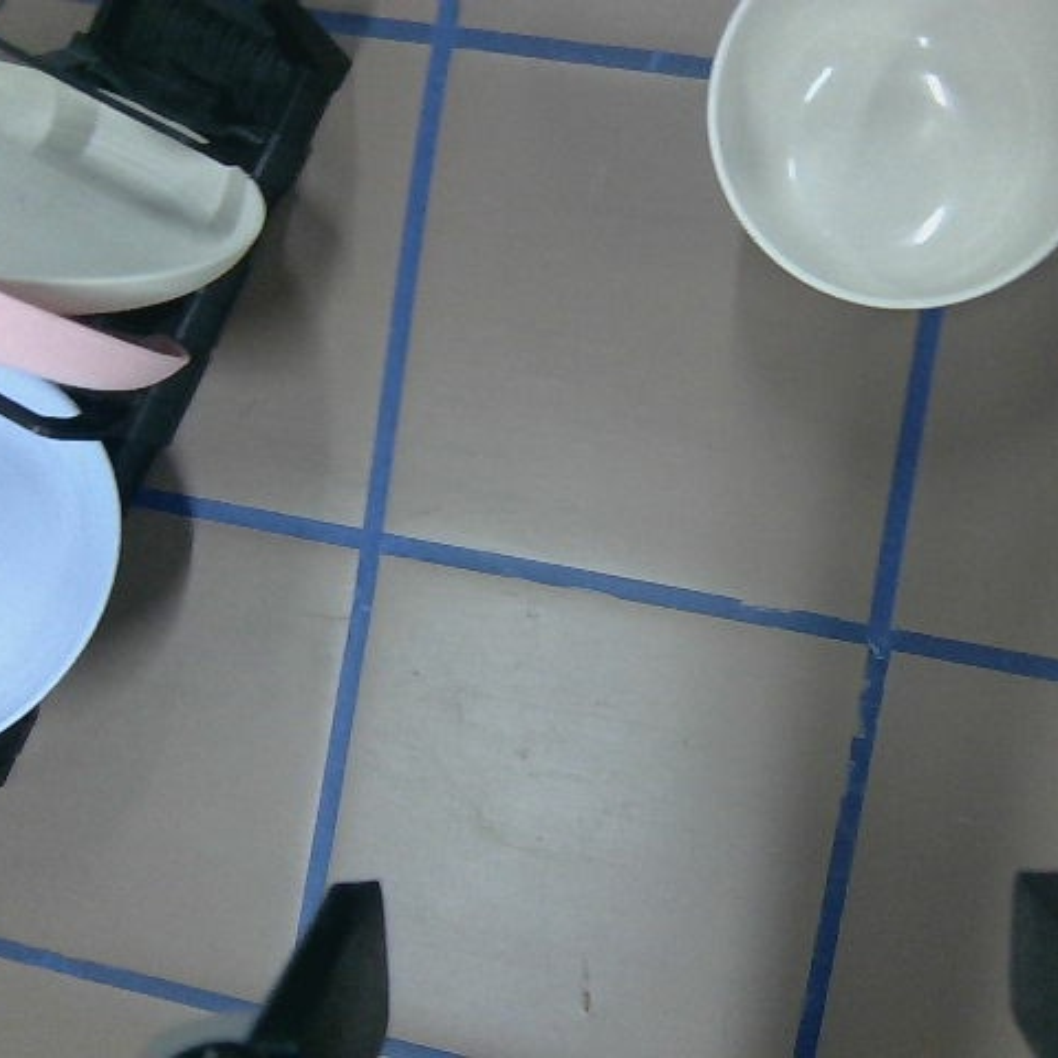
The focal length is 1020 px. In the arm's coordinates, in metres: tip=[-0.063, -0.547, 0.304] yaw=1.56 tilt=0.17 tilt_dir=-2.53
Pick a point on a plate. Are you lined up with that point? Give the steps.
Plate: pixel (12, 512)
Spot straight below the gripper: (712, 670)
Offset right in the picture ≈ -0.331 m
Offset up in the picture ≈ 0.081 m
Picture right, in the arm's axes = (cos(yaw), sin(yaw)) = (cos(1.56), sin(1.56)) = (0.011, 1.000)
Picture up, in the arm's axes = (-sin(yaw), cos(yaw)) = (-1.000, 0.011)
Move = offset right × picture right + offset up × picture up = -0.331 × (0.011, 1.000) + 0.081 × (-1.000, 0.011) = (-0.085, -0.330) m
Goal = tip + move = (-0.063, -0.547) + (-0.085, -0.330) = (-0.148, -0.877) m
Length of the move = √((-0.085)² + (-0.330)²) = 0.341 m
Lined up (within 0.02 m)? 0.341 ≥ 0.02, so no
